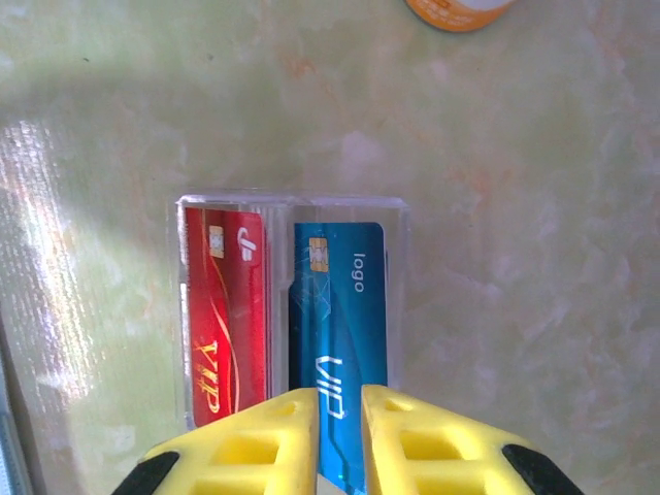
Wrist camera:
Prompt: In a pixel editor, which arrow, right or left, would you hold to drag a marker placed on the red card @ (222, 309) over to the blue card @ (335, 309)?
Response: right

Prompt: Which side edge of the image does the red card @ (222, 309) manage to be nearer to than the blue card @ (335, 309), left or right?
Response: left

